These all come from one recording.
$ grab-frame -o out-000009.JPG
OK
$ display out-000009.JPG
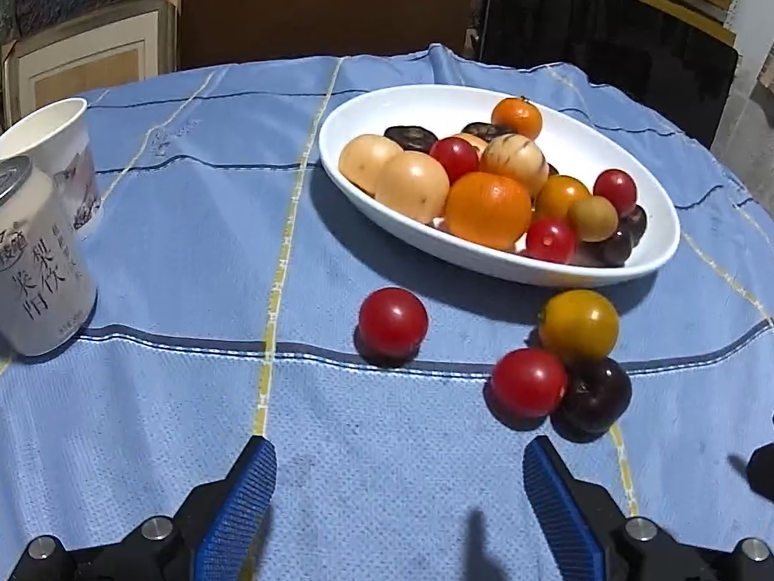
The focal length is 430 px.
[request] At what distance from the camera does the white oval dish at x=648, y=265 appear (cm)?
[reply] 19.8 cm
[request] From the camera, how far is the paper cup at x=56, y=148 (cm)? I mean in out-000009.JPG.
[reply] 16.7 cm
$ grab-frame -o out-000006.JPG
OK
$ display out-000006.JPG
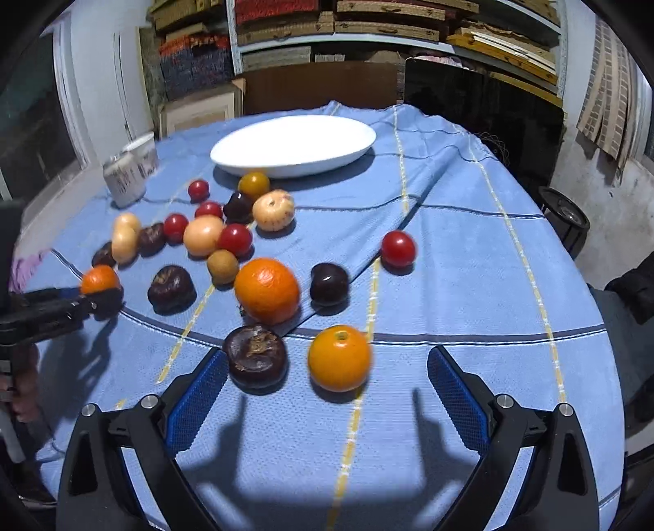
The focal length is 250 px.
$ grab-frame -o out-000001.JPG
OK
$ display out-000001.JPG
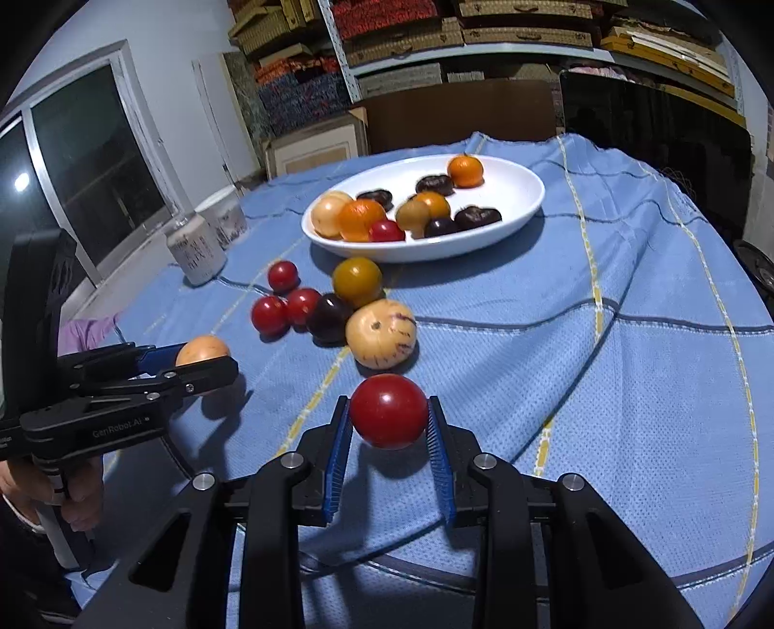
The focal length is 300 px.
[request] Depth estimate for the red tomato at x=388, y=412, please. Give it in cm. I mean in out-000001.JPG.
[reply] 10.2 cm
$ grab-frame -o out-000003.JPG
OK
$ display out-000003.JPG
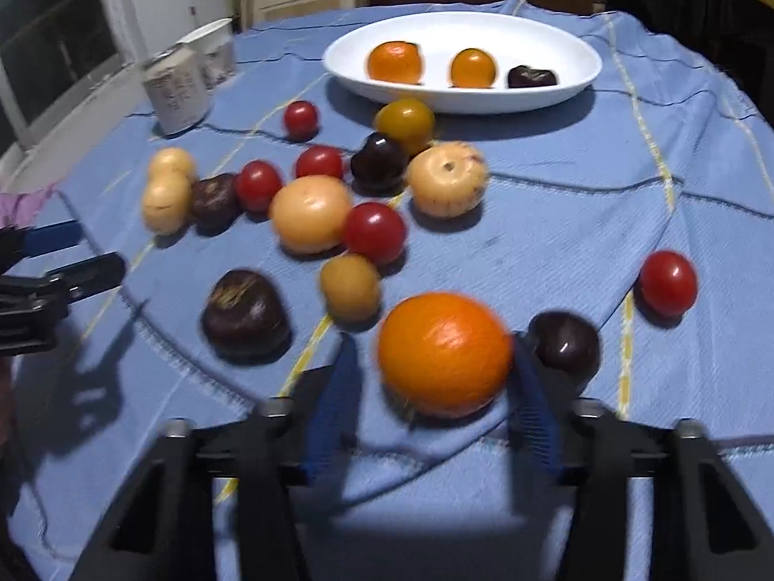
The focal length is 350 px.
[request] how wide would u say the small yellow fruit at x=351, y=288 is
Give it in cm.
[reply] 2.4 cm
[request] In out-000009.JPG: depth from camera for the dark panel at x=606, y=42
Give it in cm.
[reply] 94.7 cm
